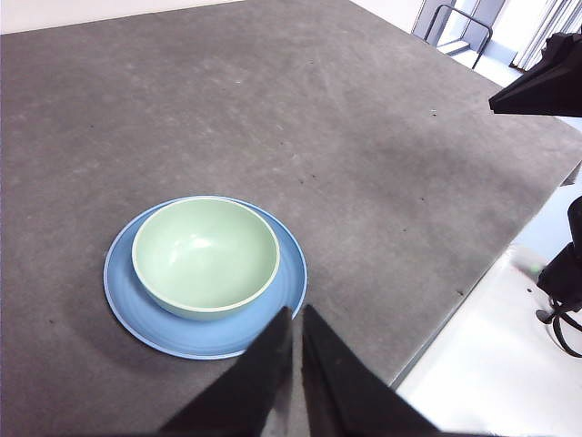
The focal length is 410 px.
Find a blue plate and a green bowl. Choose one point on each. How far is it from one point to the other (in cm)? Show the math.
Blue plate: at (176, 336), depth ≈ 38.5 cm
Green bowl: at (205, 252), depth ≈ 45.2 cm
Difference across the image ≈ 7.3 cm
Depth difference = 45.2 − 38.5 = 6.7 cm
Total distance = √(difference across the image² + depth difference²) = √(7.3² + 6.7²) = 9.9 cm
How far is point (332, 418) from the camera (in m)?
0.076
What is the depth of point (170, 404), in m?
0.349
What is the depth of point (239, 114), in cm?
66.4
